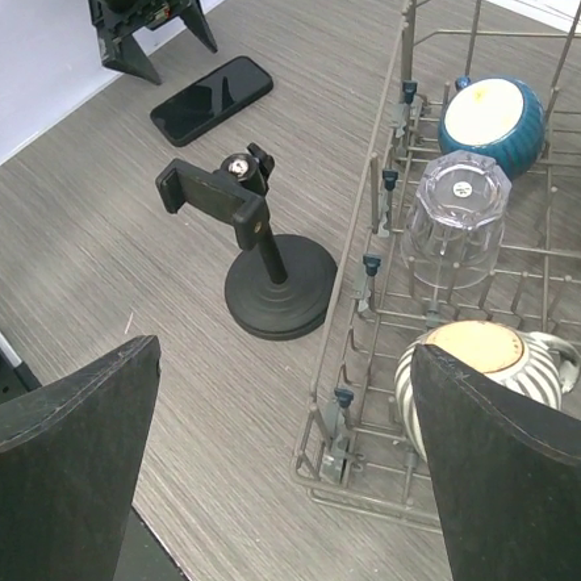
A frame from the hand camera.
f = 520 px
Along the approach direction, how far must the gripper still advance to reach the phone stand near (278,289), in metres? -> About 0.229 m.
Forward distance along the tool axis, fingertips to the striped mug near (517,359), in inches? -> 3.2 in forward.
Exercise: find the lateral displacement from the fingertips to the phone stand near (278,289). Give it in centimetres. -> 1.2 cm to the left.
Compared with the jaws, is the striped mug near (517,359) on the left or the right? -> My answer: right.
